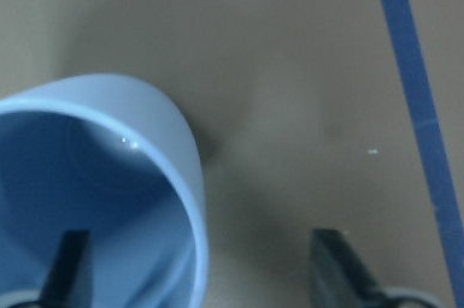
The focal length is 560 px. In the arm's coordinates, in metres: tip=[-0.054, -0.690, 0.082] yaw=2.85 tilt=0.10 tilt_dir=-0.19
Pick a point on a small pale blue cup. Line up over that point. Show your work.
Small pale blue cup: pixel (51, 231)
Where the gripper would land: (202, 257)
Offset right in the image ≈ -0.056 m
Offset up in the image ≈ -0.008 m (as if seen from straight overhead; perspective puts the point's pixel above the landing spot)
Image right, in the arm's axes = (cos(yaw), sin(yaw)) = (cos(2.85), sin(2.85)) = (-0.958, 0.287)
Image up, in the arm's axes = (-sin(yaw), cos(yaw)) = (-0.287, -0.958)
Move = offset right × image right + offset up × image up = -0.056 × (-0.958, 0.287) + (-0.008) × (-0.287, -0.958) = (0.056, -0.008) m
New position = tip + move = (-0.054, -0.690) + (0.056, -0.008) = (0.002, -0.698) m
Length of the move = √(0.056² + (-0.008)²) = 0.057 m
Already lined up (within 0.02 m)? 0.057 ≥ 0.02, so no
